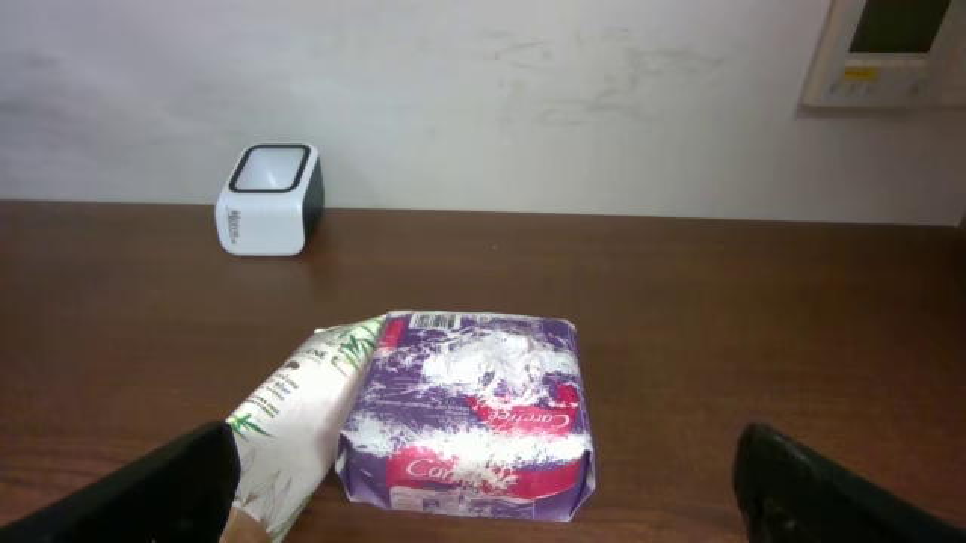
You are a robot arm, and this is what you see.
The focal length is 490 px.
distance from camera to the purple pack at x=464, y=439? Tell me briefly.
The range from the camera to the purple pack at x=464, y=439 is 24.1 cm.
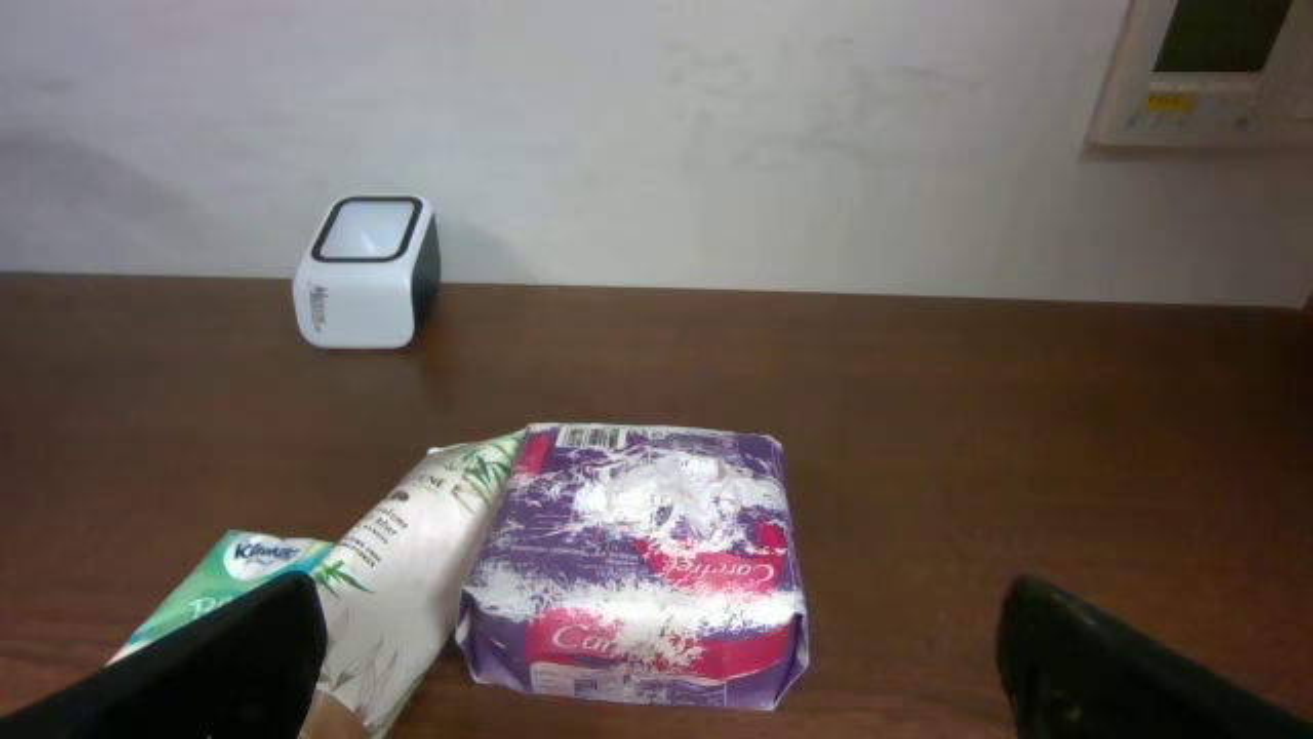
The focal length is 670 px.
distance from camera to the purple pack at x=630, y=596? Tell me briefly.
The range from the camera to the purple pack at x=630, y=596 is 24.1 cm.
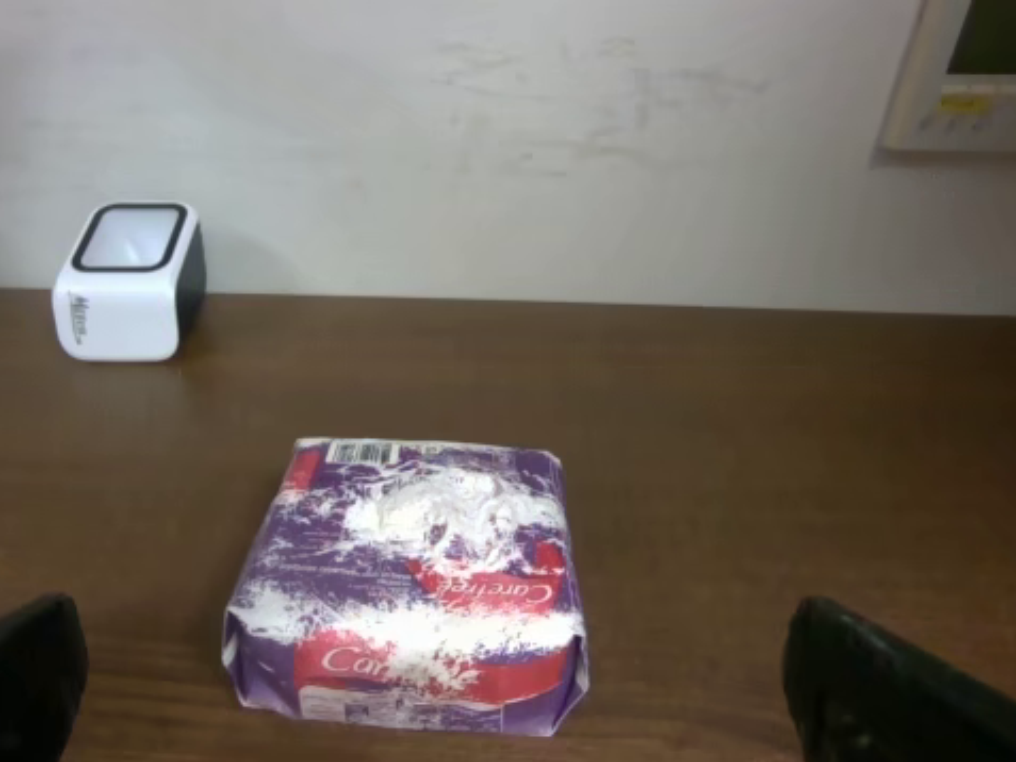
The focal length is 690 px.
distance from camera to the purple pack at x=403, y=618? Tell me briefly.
The range from the camera to the purple pack at x=403, y=618 is 24.1 cm.
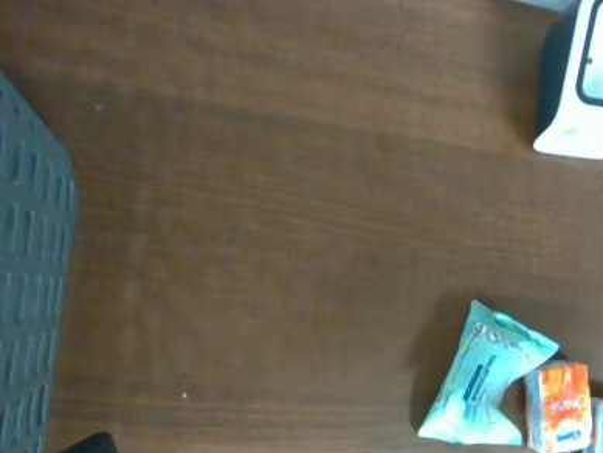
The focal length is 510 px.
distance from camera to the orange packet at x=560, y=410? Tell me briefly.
The range from the camera to the orange packet at x=560, y=410 is 43.8 cm.
